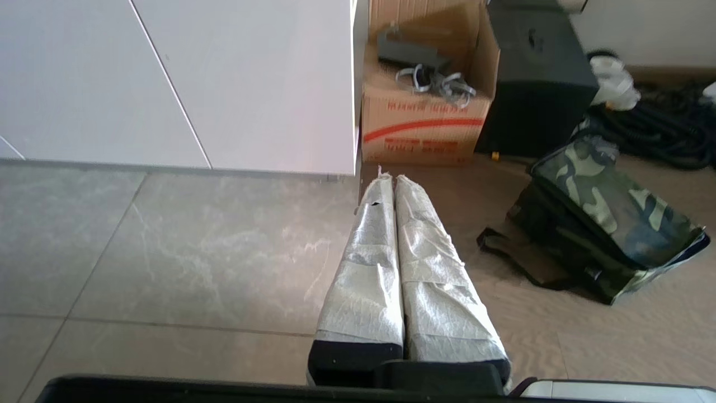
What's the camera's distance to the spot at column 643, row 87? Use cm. Approximately 126 centimeters.
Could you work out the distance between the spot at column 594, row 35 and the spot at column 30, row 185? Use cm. I get 175 centimeters.
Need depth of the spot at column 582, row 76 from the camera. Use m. Depth: 0.88 meters.
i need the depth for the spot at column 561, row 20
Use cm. Somewhere near 104 centimeters.
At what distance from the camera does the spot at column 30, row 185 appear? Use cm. Somewhere near 101 centimeters.
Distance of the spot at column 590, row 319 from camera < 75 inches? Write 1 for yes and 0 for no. 1
